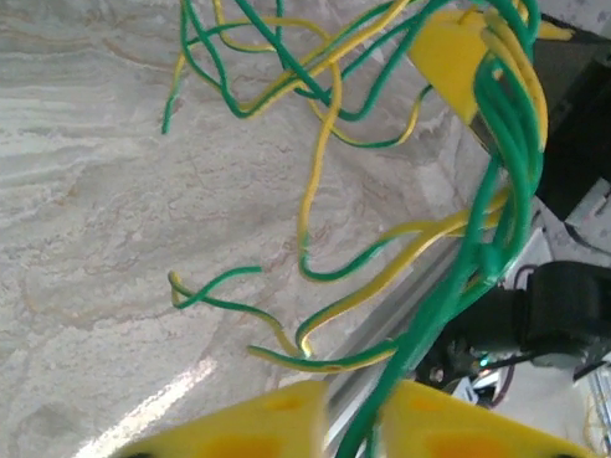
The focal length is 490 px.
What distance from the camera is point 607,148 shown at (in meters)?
0.185

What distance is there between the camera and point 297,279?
34.6cm

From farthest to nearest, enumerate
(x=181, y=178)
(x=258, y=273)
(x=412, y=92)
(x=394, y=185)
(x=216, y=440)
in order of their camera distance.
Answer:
1. (x=412, y=92)
2. (x=394, y=185)
3. (x=258, y=273)
4. (x=181, y=178)
5. (x=216, y=440)

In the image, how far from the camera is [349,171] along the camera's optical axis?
40.4 centimetres

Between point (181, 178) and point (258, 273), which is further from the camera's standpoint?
point (258, 273)

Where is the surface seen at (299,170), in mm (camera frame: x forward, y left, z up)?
(363, 4, 43)

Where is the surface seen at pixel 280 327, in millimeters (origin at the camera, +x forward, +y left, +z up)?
(318, 16, -63)

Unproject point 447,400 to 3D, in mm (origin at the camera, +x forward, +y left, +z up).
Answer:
(78, -23, -28)

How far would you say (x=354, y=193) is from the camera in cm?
40.4

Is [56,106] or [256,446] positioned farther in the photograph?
[56,106]

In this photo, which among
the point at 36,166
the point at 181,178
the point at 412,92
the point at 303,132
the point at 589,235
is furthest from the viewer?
the point at 589,235

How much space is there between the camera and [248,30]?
1.133 ft

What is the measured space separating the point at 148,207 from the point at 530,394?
0.540 meters

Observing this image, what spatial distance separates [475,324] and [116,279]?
331mm

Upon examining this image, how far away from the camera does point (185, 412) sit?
0.273m

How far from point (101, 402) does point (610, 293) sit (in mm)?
381

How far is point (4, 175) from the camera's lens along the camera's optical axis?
22.8 centimetres

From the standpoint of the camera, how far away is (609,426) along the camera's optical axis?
81.7 centimetres

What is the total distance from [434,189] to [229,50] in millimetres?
261

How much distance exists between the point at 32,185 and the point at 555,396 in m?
0.685

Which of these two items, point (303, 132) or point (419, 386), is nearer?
point (419, 386)

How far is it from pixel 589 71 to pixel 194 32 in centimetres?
23.1

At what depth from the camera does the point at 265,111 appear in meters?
0.346
